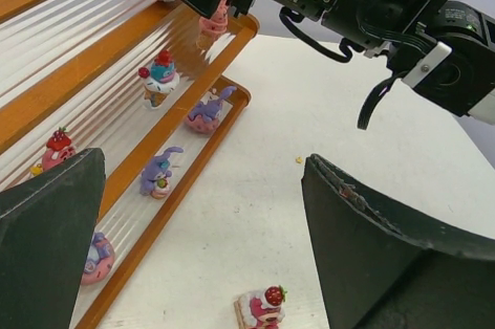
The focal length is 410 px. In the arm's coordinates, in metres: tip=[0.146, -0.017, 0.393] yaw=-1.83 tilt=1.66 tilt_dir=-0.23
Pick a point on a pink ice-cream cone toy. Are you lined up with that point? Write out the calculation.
Pink ice-cream cone toy: at (212, 27)
Where the gripper would land if lowered straight down: below the image
Gap right in the image ≈ 0.053 m
Gap up in the image ≈ 0.373 m
Image right, in the arm's axes = (cos(yaw), sin(yaw)) = (cos(-1.83), sin(-1.83)) = (-0.256, -0.967)
Image up, in the arm's axes = (-sin(yaw), cos(yaw)) = (0.967, -0.256)
Move = gap right × image right + gap up × image up = 0.053 × (-0.256, -0.967) + 0.373 × (0.967, -0.256) = (0.347, -0.147) m
New position = tip + move = (0.146, -0.017) + (0.347, -0.147) = (0.493, -0.164) m
Length of the move = √(0.347² + (-0.147)²) = 0.377 m
Lined up (within 0.02 m)? 0.377 ≥ 0.02, so no
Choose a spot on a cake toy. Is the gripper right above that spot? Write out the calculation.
Cake toy: at (156, 174)
Where the gripper would land if lowered straight down: below the image
Gap right in the image ≈ 0.028 m
Gap up in the image ≈ 0.232 m
Image right, in the arm's axes = (cos(yaw), sin(yaw)) = (cos(-1.83), sin(-1.83)) = (-0.256, -0.967)
Image up, in the arm's axes = (-sin(yaw), cos(yaw)) = (0.967, -0.256)
Move = gap right × image right + gap up × image up = 0.028 × (-0.256, -0.967) + 0.232 × (0.967, -0.256) = (0.217, -0.086) m
New position = tip + move = (0.146, -0.017) + (0.217, -0.086) = (0.363, -0.103) m
Length of the move = √(0.217² + (-0.086)²) = 0.233 m
Lined up (within 0.02 m)? 0.233 ≥ 0.02, so no
